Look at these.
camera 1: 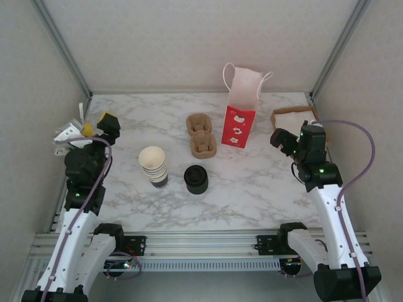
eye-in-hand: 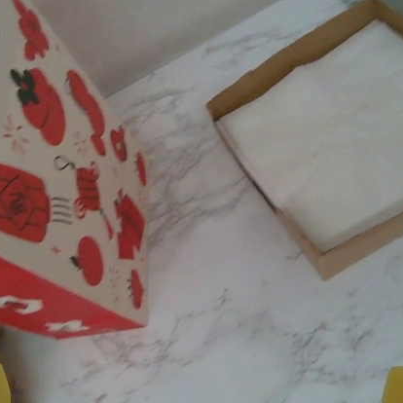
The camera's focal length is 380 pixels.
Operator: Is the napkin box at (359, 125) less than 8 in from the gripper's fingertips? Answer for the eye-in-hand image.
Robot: No
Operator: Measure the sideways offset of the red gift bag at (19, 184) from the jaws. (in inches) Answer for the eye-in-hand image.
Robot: 4.3 in to the left
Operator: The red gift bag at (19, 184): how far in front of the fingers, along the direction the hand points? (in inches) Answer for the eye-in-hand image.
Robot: About 6.1 in
